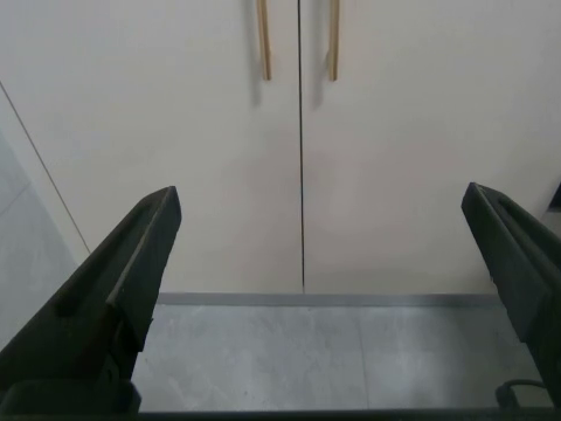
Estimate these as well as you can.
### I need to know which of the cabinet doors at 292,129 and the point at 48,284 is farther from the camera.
The point at 48,284.

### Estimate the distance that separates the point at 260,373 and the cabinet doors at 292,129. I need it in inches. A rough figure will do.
20 inches.

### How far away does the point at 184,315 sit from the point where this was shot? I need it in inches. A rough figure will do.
34 inches.

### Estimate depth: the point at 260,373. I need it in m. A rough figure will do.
0.76 metres.

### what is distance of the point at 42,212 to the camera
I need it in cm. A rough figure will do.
65 centimetres.

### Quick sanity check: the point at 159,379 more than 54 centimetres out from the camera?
Yes.

